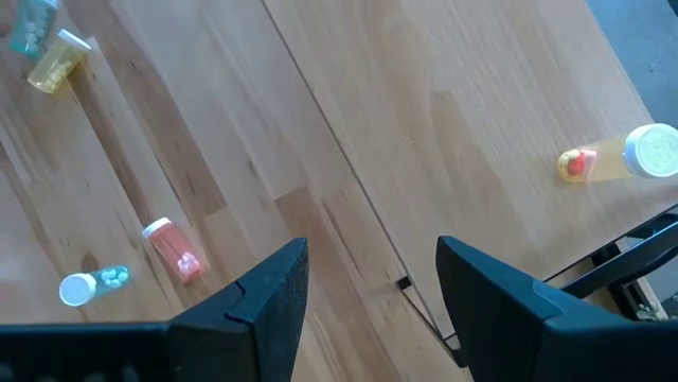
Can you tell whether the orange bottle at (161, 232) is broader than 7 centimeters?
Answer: nope
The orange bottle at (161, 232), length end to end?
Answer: It's 6.8 centimeters long.
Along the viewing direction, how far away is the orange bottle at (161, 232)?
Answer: The camera is 35.1 centimeters from the orange bottle at (161, 232).
